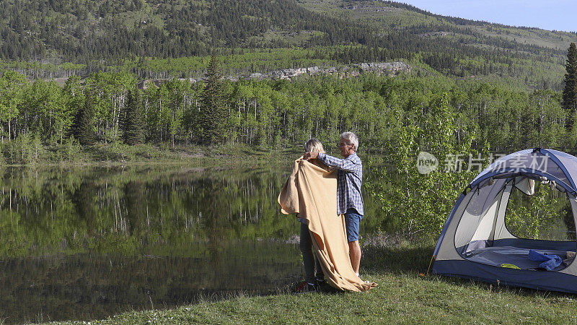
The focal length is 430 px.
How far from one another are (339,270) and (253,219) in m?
12.7

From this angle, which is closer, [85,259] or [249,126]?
[85,259]

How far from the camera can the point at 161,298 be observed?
10000 mm

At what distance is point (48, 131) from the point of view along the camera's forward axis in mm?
61406

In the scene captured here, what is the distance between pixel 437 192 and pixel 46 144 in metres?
59.8

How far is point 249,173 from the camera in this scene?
143 ft

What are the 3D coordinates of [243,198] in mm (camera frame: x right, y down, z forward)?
(-2682, 2167, 25828)

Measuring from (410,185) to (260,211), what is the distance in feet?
34.1

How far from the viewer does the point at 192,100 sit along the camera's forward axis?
74.1 meters

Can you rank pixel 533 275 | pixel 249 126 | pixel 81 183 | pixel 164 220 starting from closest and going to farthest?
pixel 533 275
pixel 164 220
pixel 81 183
pixel 249 126

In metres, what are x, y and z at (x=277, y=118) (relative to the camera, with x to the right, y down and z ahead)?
(-1.83, -7.27, 71.19)

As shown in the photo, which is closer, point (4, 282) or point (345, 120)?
point (4, 282)

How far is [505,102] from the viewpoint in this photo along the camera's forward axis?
259 feet

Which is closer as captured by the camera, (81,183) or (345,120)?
(81,183)

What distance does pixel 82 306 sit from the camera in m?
9.53

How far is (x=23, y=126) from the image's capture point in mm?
64188

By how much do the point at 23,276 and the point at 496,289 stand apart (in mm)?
11398

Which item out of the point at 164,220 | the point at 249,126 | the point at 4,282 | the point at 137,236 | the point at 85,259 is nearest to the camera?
the point at 4,282

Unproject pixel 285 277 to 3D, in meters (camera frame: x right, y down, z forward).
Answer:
(-0.07, 2.98, 11.25)

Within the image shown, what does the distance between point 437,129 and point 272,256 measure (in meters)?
6.20

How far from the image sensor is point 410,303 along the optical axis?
6875 millimetres

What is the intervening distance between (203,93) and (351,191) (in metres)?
64.1

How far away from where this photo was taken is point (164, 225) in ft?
60.0
